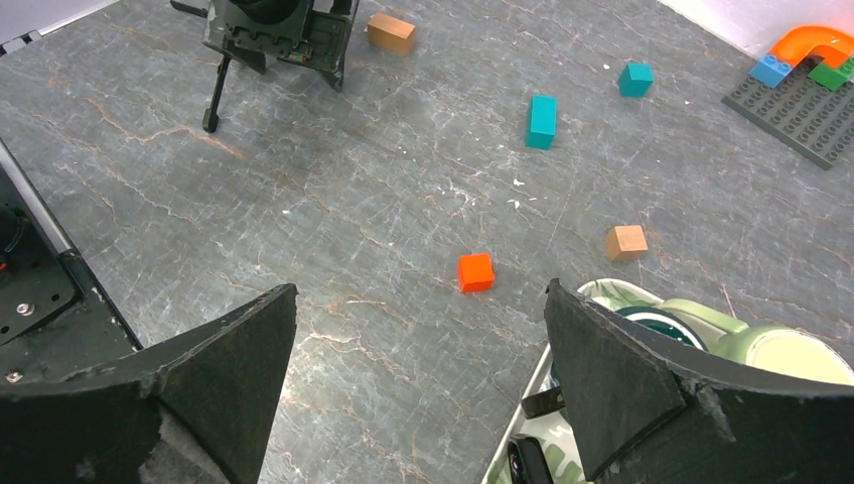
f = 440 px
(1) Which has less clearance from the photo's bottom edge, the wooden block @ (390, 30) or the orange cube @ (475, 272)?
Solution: the orange cube
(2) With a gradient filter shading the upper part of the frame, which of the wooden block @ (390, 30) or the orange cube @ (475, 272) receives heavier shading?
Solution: the wooden block
